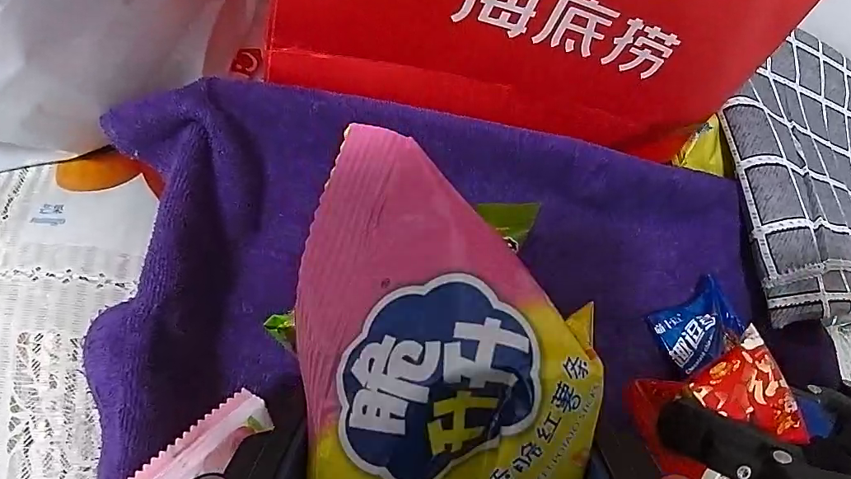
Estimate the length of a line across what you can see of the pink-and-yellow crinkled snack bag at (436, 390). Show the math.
Real size: about 5.2 cm
Opposite edges: (303, 374), (597, 411)
Apparent size = sqrt((597 - 303)^2 + (411 - 374)^2) = 296 px
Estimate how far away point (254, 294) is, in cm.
17.3
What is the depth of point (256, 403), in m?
0.131
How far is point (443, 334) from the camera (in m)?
0.080
